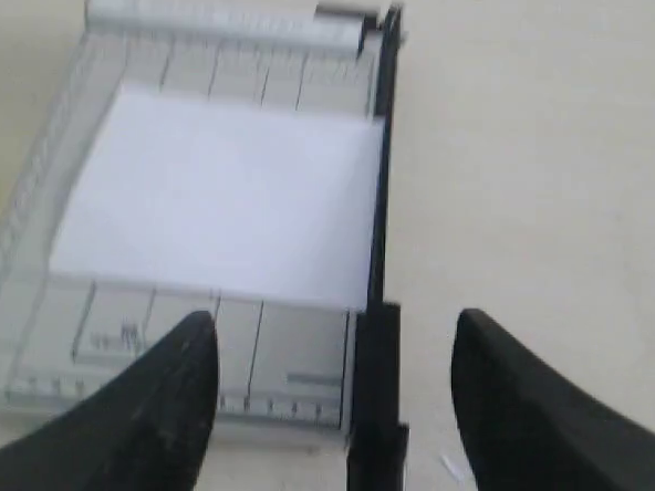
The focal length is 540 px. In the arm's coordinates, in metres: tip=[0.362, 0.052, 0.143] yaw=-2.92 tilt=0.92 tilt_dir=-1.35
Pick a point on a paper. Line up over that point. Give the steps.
Paper: pixel (241, 200)
Where the gripper would land: (329, 447)
Error right in the picture: about -0.048 m
Error up in the picture: about 0.116 m
Picture right, in the arm's axes = (cos(yaw), sin(yaw)) = (cos(-2.92), sin(-2.92)) = (-0.976, -0.220)
Picture up, in the arm's axes = (-sin(yaw), cos(yaw)) = (0.220, -0.976)
Move = error right * picture right + error up * picture up = -0.048 * (-0.976, -0.220) + 0.116 * (0.220, -0.976) = (0.072, -0.103) m
Goal = tip + move = (0.362, 0.052) + (0.072, -0.103) = (0.434, -0.051) m
Length of the move = sqrt(0.072^2 + (-0.103)^2) = 0.126 m
Lined up already (within 0.02 m)? 0.126 >= 0.02, so no
